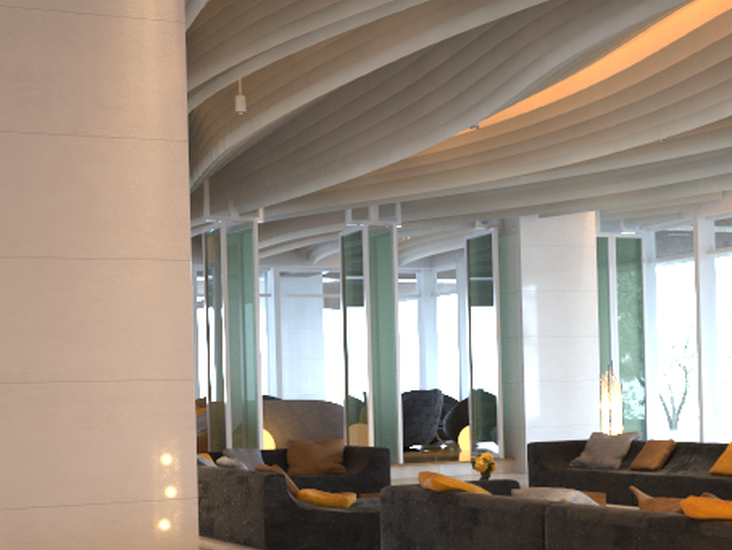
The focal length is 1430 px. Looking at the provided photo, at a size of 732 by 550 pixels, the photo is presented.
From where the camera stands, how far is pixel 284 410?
69.4ft

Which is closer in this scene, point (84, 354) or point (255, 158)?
point (84, 354)

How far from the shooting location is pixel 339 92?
1397 centimetres

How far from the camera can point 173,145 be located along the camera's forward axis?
7564 mm

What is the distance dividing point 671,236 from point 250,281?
650 cm

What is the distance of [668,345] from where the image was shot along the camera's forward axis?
2098 cm

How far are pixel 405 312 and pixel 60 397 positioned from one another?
2042cm

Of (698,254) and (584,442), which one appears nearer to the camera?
(584,442)

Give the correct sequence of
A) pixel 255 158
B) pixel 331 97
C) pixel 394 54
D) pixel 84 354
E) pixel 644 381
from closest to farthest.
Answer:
pixel 84 354
pixel 394 54
pixel 331 97
pixel 255 158
pixel 644 381

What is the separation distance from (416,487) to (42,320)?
96.1 inches

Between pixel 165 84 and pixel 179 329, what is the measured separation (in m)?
1.28

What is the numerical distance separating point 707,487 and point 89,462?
683 centimetres

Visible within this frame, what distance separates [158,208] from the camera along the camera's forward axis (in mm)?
7501

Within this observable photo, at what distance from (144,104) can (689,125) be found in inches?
281

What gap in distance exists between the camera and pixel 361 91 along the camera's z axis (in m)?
13.4

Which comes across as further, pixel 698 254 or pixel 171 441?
pixel 698 254

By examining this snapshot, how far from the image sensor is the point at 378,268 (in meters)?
19.6

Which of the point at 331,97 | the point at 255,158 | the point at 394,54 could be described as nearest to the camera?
the point at 394,54

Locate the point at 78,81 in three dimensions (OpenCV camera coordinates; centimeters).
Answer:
(-146, -98, 738)

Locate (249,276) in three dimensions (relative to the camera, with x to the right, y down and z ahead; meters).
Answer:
(-1.51, 0.03, 18.49)

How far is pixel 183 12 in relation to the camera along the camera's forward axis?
7.65 m

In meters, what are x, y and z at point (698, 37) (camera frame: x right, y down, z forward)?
(2.68, -1.90, 11.66)

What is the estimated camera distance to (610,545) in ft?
20.9
